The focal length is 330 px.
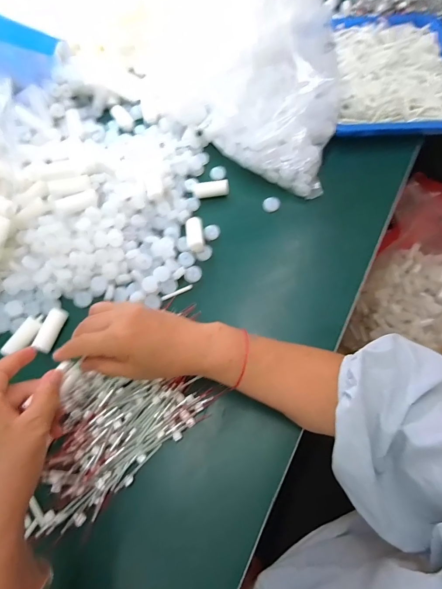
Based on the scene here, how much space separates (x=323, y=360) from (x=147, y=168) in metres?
0.371

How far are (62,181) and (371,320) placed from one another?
2.672 feet

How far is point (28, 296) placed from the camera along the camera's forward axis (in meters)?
0.420

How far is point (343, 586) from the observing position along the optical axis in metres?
0.290

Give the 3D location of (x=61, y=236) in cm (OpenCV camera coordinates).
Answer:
(-20.6, -7.4, 42.9)

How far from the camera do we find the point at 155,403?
1.116ft

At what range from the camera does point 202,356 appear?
299 millimetres

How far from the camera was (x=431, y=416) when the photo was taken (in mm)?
267

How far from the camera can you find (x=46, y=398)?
0.272 m

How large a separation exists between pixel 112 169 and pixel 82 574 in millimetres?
480

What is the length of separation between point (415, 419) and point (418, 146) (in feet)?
1.466

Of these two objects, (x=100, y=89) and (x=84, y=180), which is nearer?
(x=84, y=180)

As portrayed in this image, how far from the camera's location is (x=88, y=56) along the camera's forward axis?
577mm

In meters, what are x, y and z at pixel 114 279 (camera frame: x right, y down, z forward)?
(-0.135, -0.018, 0.419)

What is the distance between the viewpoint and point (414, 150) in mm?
524

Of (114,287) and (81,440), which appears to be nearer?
(81,440)

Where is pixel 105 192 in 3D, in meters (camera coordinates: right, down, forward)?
(-0.160, -0.141, 0.465)

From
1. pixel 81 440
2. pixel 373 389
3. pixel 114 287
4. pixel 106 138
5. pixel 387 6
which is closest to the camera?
pixel 373 389

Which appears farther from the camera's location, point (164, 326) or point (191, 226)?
point (191, 226)

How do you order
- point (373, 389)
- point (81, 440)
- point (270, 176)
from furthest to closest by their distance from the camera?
point (270, 176)
point (81, 440)
point (373, 389)

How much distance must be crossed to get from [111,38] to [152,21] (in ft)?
0.244

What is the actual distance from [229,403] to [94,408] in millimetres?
142

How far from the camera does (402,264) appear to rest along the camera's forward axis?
3.092 ft
